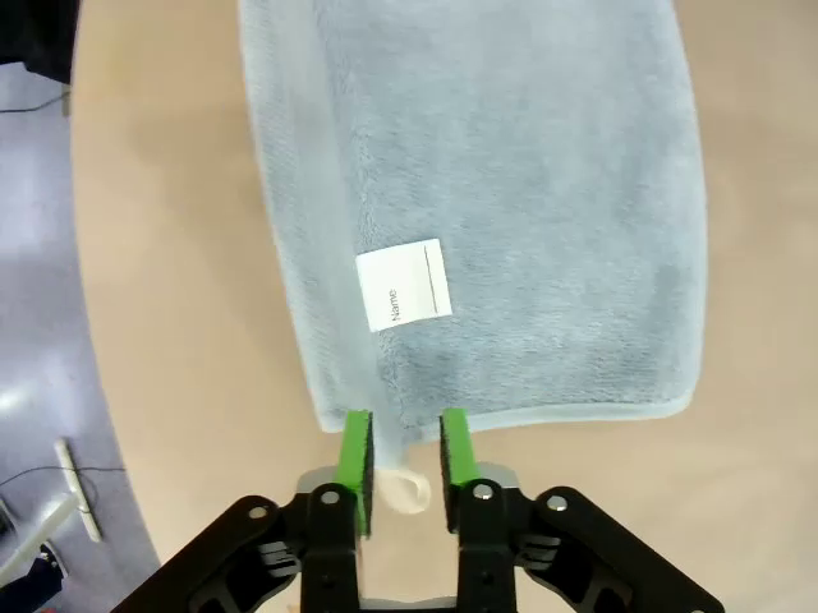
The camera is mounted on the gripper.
is the label thinner than 0.08 meters across
1) No
2) Yes
2
